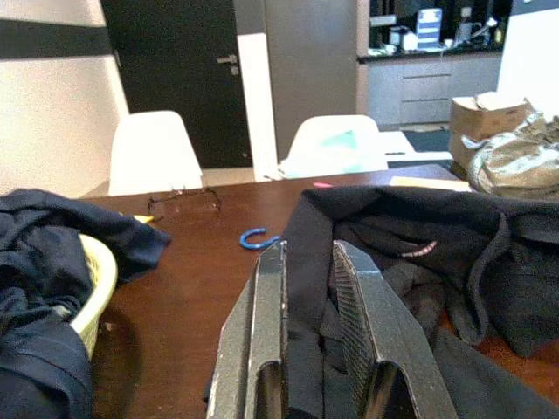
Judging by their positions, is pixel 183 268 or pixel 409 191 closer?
pixel 409 191

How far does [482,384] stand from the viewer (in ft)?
0.881

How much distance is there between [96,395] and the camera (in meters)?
0.310

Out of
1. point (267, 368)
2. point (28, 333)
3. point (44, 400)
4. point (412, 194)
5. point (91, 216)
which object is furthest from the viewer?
point (91, 216)

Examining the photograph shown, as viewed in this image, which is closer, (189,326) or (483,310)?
(483,310)

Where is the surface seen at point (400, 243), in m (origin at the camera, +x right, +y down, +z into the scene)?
(0.122, 0.037, 0.357)

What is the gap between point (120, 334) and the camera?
0.378 m

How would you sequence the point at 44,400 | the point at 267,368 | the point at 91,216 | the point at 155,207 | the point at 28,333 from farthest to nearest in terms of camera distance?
the point at 155,207
the point at 91,216
the point at 28,333
the point at 44,400
the point at 267,368

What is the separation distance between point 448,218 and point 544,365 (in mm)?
135

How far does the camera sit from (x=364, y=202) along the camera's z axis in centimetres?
35.0

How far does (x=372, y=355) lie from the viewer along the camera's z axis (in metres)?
0.069

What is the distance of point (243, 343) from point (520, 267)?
0.314 meters

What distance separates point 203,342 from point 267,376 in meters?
0.317

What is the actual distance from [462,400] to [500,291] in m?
0.103

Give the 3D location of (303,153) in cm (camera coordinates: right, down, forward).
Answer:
(7.2, -15.3, 102.9)

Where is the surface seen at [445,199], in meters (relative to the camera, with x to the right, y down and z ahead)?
(0.146, -0.006, 0.311)

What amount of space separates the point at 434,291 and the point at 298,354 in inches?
5.79

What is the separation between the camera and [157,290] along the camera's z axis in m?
0.447

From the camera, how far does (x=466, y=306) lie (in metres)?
0.322

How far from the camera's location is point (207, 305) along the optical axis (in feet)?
1.339

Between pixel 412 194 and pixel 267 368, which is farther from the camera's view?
pixel 412 194

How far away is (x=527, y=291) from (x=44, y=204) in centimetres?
47.1

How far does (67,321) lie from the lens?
1.001 ft
